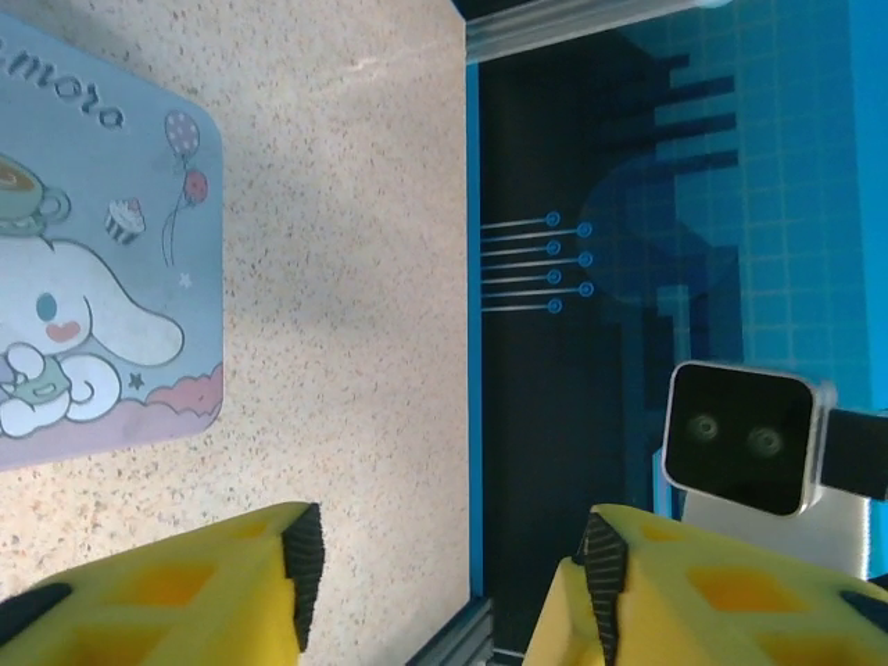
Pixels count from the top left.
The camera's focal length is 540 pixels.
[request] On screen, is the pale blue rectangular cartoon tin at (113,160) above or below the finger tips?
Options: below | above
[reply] above
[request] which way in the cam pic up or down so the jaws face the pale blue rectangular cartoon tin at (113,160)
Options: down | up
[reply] up
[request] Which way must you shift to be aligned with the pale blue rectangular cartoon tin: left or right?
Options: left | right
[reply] left
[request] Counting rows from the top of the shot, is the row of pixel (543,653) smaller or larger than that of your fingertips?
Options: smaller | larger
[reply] larger
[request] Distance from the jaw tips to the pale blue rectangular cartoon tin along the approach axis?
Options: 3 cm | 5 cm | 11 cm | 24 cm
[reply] 11 cm
